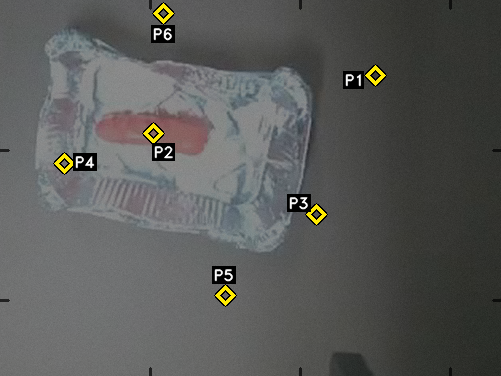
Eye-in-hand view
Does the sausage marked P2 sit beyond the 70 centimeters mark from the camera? No
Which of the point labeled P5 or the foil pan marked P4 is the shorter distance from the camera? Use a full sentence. Between the point labeled P5 and the foil pan marked P4, the one closer to the camera is the foil pan marked P4.
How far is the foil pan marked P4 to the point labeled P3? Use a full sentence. Measured point to point, the foil pan marked P4 and the point labeled P3 are 23.0 centimeters apart.
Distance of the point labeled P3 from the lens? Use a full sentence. Seen from the camera, the point labeled P3 lies at a depth of 57.5 centimeters.
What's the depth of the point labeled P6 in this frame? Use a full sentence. The camera sees the point labeled P6 at a depth of 51.9 centimeters.
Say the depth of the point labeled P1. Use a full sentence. Relative to the camera, the point labeled P1 sits at a depth of 54.1 centimeters.
